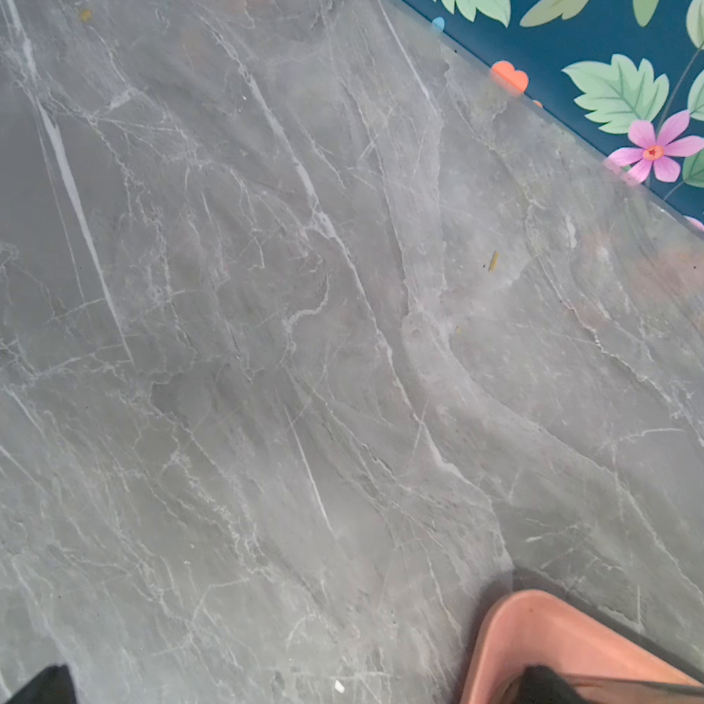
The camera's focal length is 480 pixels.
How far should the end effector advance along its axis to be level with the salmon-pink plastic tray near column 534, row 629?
Approximately 0.121 m
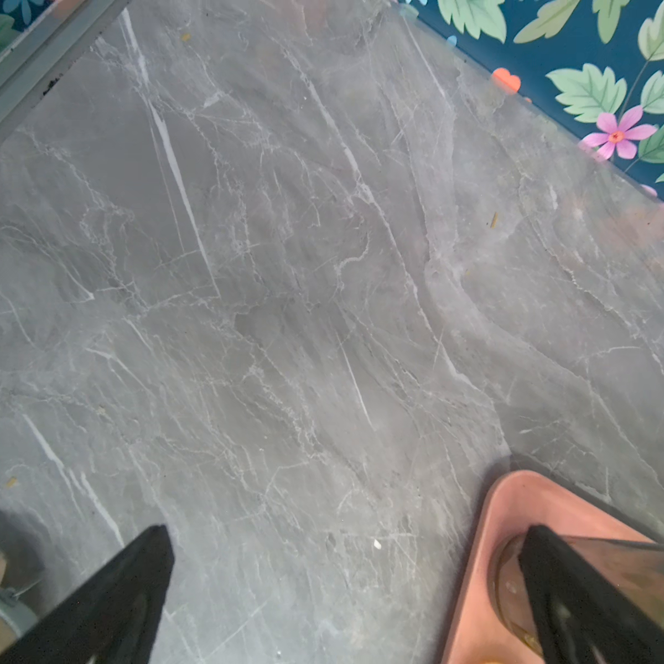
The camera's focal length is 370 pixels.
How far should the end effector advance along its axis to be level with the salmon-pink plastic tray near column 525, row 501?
Approximately 0.122 m
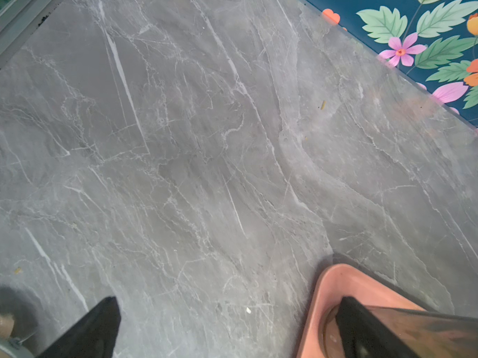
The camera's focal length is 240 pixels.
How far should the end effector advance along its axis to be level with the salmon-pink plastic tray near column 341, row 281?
Approximately 0.123 m
